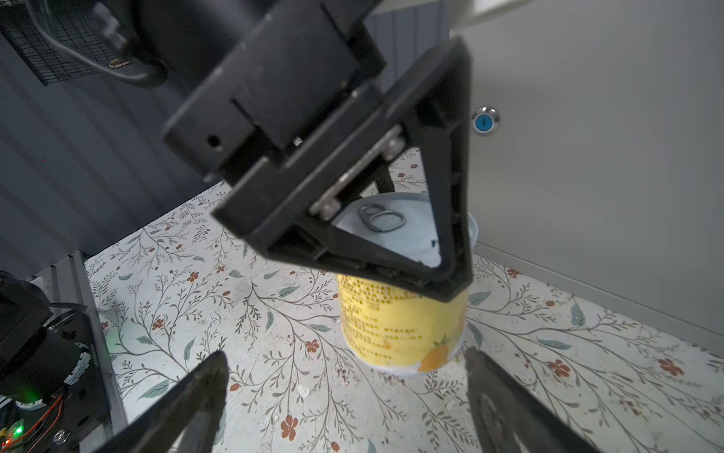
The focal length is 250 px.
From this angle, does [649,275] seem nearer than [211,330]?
Yes

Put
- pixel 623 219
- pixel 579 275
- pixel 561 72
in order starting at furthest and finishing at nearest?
pixel 579 275, pixel 623 219, pixel 561 72

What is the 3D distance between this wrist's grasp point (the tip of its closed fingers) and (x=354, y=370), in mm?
204

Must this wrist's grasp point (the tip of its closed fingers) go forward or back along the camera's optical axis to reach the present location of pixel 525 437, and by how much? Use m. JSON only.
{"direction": "back", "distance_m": 0.030}

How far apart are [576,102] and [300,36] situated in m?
0.245

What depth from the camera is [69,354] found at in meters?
0.311

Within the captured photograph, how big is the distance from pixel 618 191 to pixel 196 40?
30.6 cm

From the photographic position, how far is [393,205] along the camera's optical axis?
0.488 ft

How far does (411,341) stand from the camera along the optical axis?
0.114m

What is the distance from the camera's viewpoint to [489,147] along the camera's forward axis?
10.34 inches

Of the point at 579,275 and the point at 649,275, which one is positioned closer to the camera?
the point at 649,275

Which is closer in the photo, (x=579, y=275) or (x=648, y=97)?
(x=648, y=97)

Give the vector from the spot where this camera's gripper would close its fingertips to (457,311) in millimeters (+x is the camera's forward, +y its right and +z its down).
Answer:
(19, 49, -12)

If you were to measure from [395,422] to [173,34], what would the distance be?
11.46 inches

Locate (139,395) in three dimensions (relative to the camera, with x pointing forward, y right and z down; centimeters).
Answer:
(29.1, -23.9, 18.8)

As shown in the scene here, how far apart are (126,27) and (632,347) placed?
41.5 centimetres

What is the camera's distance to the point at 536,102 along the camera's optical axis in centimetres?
21.7

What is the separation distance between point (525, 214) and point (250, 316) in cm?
35.4

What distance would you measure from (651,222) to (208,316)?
483mm

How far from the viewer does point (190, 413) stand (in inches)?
2.86

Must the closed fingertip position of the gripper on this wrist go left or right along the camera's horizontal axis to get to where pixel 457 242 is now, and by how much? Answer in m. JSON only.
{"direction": "right", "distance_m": 0.039}

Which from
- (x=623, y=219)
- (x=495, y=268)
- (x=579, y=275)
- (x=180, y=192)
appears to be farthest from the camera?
(x=180, y=192)

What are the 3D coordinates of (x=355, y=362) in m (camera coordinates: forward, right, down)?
(0.278, 0.007, 0.145)

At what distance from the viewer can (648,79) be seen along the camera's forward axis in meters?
0.171

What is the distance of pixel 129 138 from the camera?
530mm

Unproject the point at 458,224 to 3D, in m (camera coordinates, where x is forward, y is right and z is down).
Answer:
(0.086, 0.037, 0.001)

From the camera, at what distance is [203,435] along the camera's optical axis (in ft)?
0.263
